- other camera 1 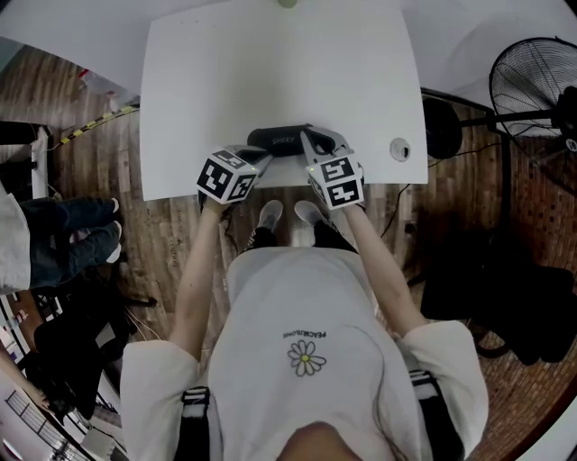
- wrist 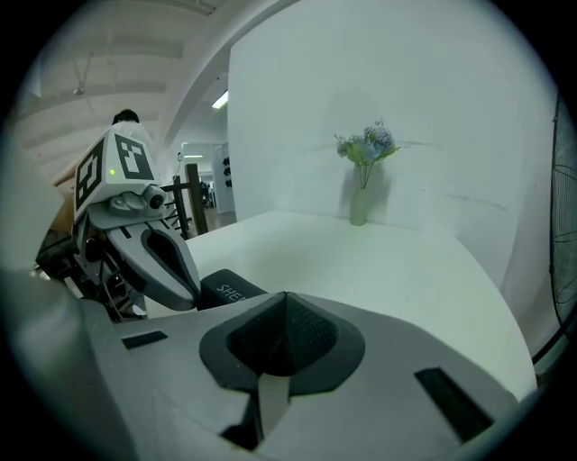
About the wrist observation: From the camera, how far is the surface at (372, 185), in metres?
0.428 m.
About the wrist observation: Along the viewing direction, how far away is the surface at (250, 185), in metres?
0.788 m.
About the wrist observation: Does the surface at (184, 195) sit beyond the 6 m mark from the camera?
No.
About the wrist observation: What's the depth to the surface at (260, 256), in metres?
0.307 m.
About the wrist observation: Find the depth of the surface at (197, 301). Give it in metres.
0.110 m.
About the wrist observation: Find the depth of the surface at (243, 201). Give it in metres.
0.865 m.
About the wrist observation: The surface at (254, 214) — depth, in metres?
0.836 m.
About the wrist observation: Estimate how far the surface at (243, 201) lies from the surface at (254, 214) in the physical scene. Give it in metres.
0.127 m.
